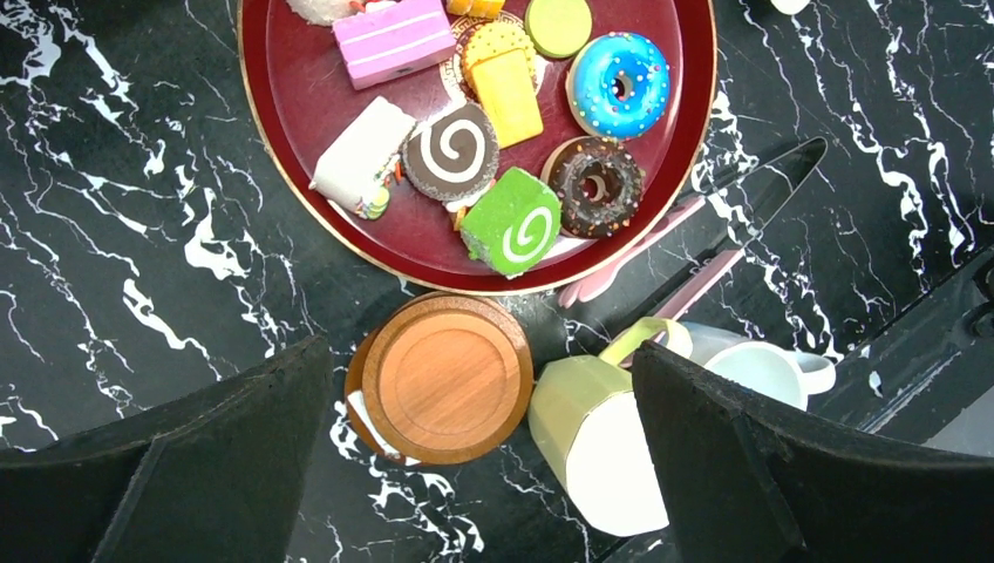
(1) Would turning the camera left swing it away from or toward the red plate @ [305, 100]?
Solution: toward
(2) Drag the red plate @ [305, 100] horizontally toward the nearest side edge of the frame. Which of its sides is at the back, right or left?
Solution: right
